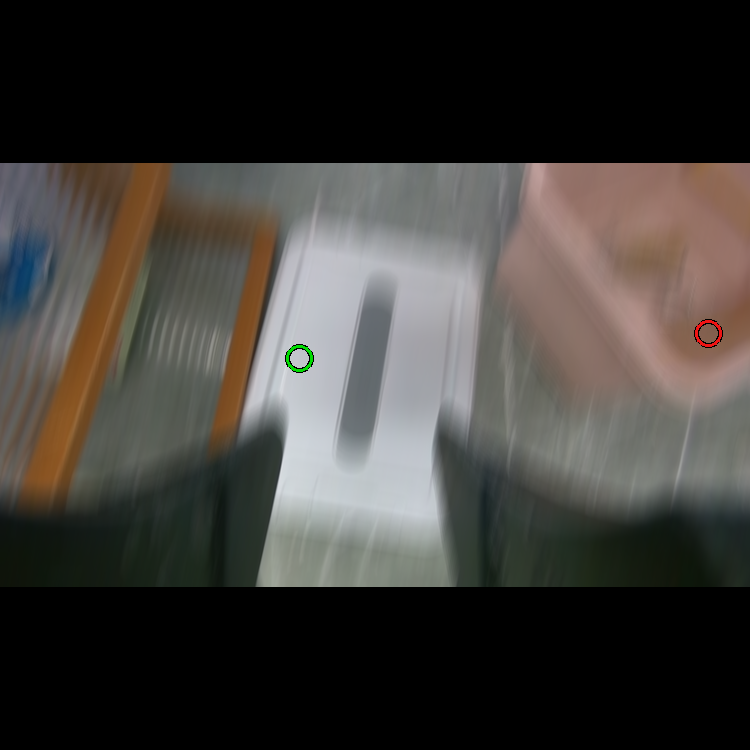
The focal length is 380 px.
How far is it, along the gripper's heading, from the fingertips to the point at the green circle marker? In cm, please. ~16.6 cm.
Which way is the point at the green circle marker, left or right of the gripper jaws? Left.
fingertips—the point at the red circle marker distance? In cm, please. ~43.5 cm.
